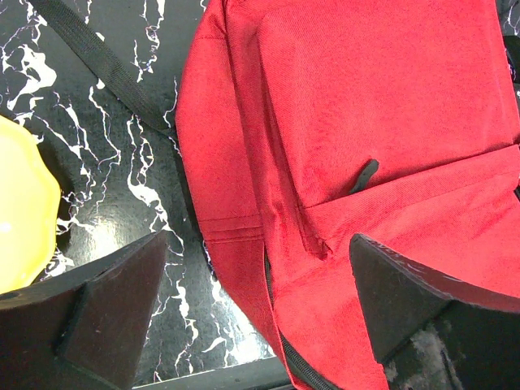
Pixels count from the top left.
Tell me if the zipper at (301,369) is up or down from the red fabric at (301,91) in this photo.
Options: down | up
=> down
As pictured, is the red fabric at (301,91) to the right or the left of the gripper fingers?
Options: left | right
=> right
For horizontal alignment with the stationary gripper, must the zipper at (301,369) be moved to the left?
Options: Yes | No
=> Yes
